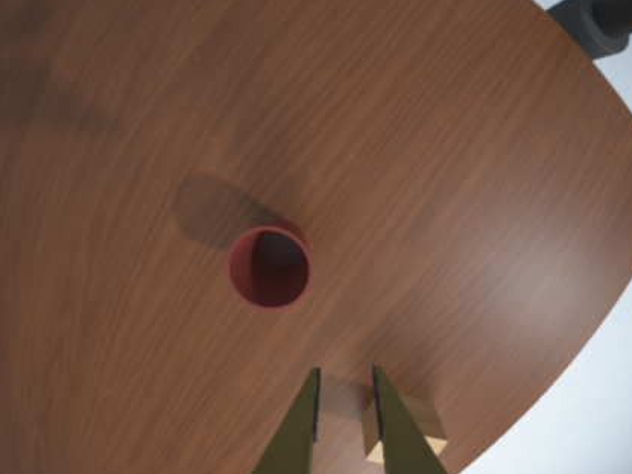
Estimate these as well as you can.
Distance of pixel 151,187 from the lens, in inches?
From the lens, pixel 151,187 is about 13.2 in away.
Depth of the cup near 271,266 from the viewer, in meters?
The cup near 271,266 appears at a camera distance of 0.338 m.
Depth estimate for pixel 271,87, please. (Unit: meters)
Pixel 271,87 lies at roughly 0.310 m from the camera.
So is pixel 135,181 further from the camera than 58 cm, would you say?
No.
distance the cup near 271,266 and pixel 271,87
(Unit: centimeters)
The straight-line distance between the cup near 271,266 and pixel 271,87 is 17.3 cm.
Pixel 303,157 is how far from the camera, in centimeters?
From where the picture was taken, pixel 303,157 is about 32.4 cm away.
